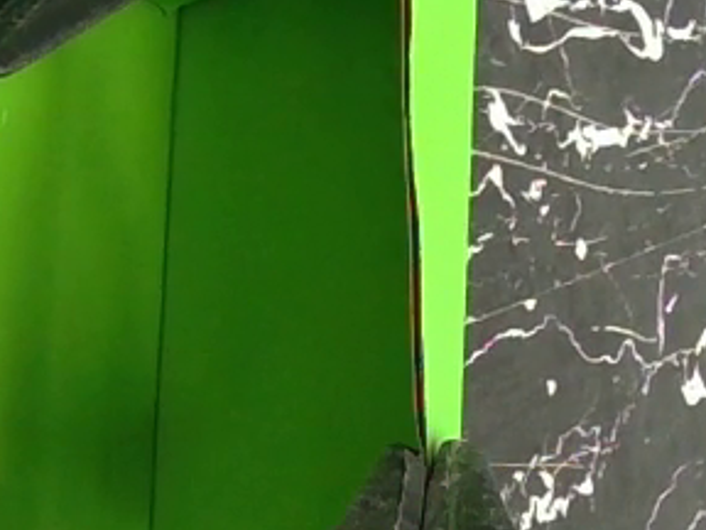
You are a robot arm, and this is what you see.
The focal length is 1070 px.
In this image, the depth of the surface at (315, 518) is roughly 173 mm.
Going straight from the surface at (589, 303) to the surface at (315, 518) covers 188 mm.
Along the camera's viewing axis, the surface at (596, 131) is 354 mm out.
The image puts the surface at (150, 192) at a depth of 214 mm.
